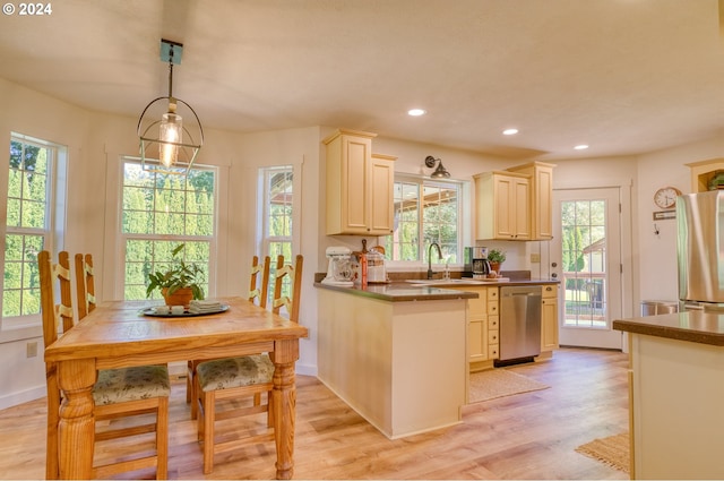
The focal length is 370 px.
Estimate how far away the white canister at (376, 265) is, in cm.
343.2
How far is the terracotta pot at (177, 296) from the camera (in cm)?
227.3
